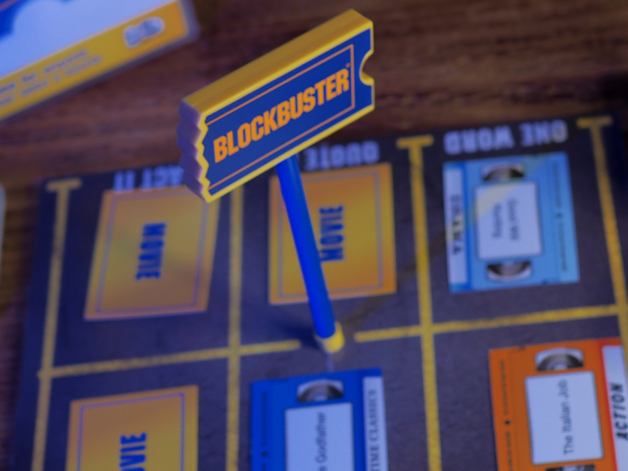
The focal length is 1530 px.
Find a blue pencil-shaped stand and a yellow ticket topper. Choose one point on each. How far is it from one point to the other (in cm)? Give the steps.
Blue pencil-shaped stand: pixel (309, 258), depth ≈ 67.5 cm
Yellow ticket topper: pixel (276, 105), depth ≈ 59.6 cm
Offset in the image plane ≈ 5.9 cm
Depth offset = 67.5 - 59.6 = 7.9 cm
Straight-line distance = sqrt(offset in the image plane^2 + depth offset^2) = sqrt(5.9^2 + 7.9^2) = 9.9 cm
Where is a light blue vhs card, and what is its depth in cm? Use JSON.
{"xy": [509, 222], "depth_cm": 75.3}
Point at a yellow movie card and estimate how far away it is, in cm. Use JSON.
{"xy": [132, 468], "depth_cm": 71.5}
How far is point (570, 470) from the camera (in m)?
0.694
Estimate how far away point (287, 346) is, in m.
0.737
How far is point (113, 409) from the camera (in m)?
0.731
